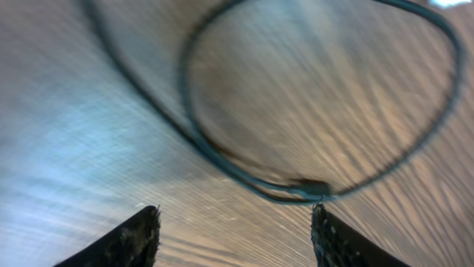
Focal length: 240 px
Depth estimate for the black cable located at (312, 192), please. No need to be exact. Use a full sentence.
In this image, the depth of the black cable located at (312, 192) is roughly 0.18 m.
